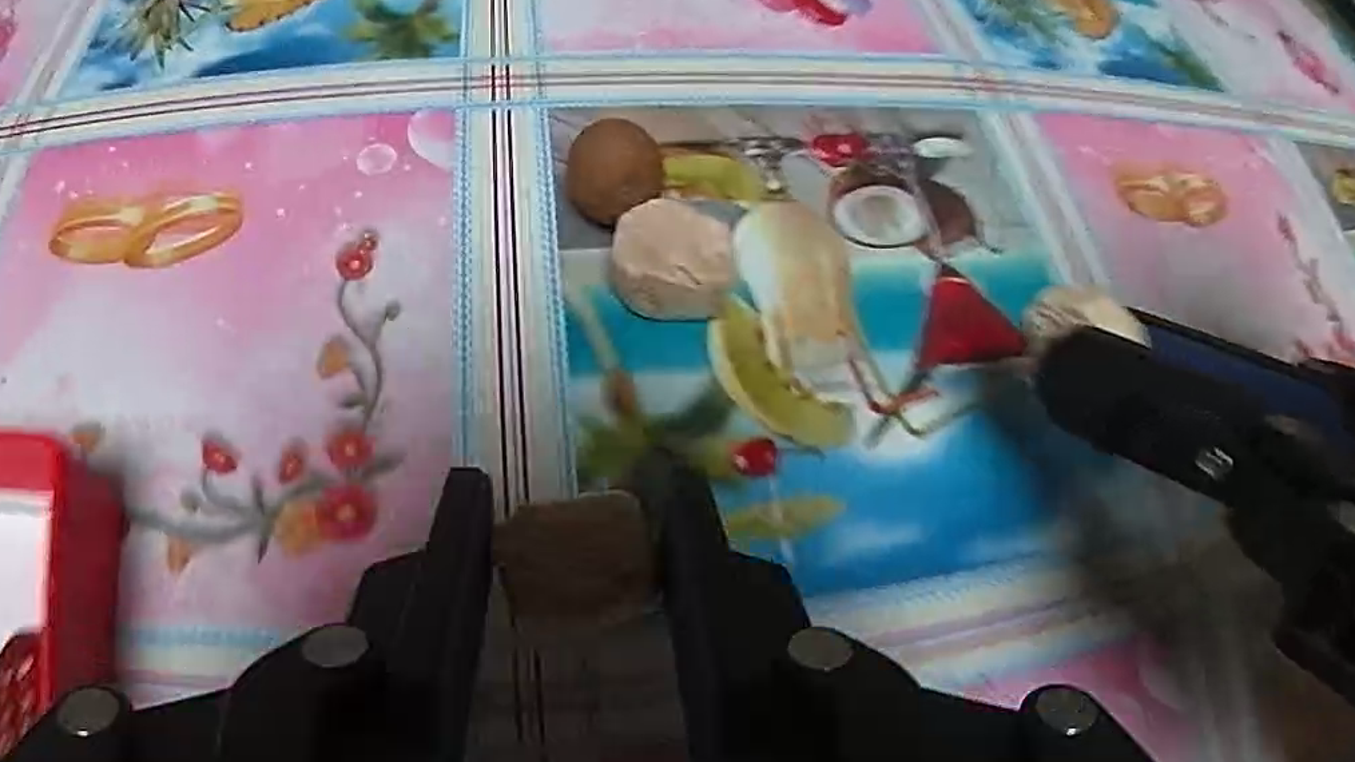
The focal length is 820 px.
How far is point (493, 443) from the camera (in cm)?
15.3
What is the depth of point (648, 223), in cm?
16.7
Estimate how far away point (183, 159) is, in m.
0.19
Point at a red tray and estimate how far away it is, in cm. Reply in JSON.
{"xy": [72, 558], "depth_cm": 11.2}
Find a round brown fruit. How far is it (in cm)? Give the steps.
Position in the image: (614, 166)
Opposite edges: (566, 199), (654, 139)
Apparent size = sqrt((654 - 566)^2 + (199 - 139)^2) = 107 px
Real size: about 2.3 cm
Distance = focal length * real size / apparent size = 820 * 2.3 / 107 = 17.6 cm
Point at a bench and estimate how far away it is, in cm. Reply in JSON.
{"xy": [257, 265], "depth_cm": 17.4}
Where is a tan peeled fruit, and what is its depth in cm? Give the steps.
Position in the image: (668, 258)
Opposite edges: (674, 198), (674, 320)
Apparent size = 320 - 198 = 122 px
Real size: about 2.6 cm
Distance = focal length * real size / apparent size = 820 * 2.6 / 122 = 17.5 cm
